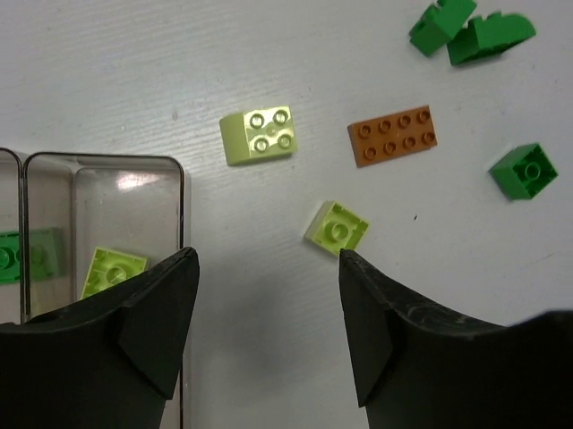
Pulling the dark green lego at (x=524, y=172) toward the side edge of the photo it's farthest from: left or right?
Left.
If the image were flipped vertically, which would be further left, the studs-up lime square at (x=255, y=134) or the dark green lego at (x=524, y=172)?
The studs-up lime square.
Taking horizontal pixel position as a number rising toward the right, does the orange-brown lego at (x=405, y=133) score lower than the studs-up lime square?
No.
